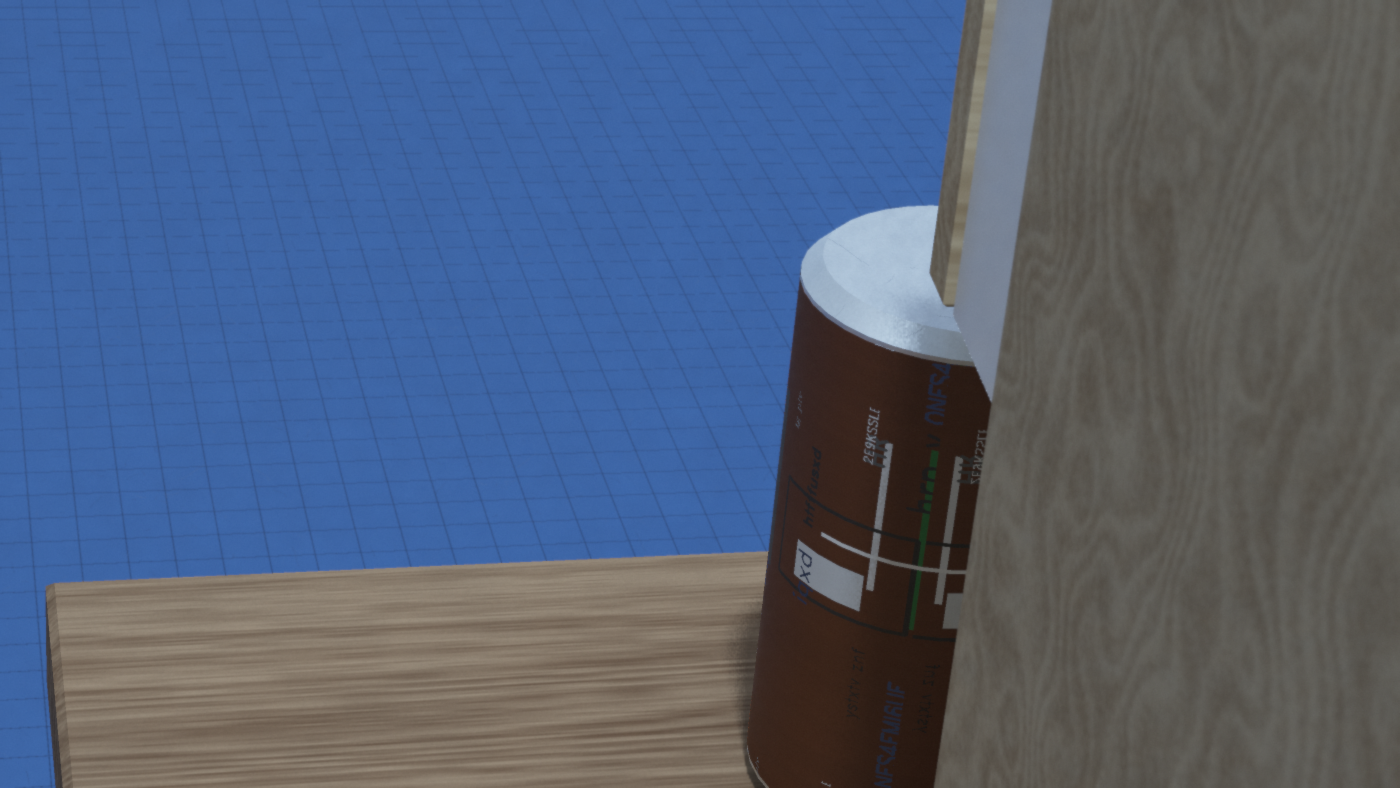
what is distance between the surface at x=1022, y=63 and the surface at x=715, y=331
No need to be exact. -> Looks like 213 cm.
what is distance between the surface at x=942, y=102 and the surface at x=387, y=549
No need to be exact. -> Looks like 104 cm.
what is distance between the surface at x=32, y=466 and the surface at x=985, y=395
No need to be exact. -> Looks like 182 cm.
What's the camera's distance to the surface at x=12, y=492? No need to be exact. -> Depth: 229 cm.
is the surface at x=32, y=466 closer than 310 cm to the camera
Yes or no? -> Yes
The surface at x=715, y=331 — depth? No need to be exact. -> Somewhere near 262 cm.
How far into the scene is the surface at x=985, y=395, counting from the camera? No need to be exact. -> Estimated at 60 cm.
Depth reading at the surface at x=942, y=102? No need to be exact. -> The surface at x=942, y=102 sits about 311 cm away.
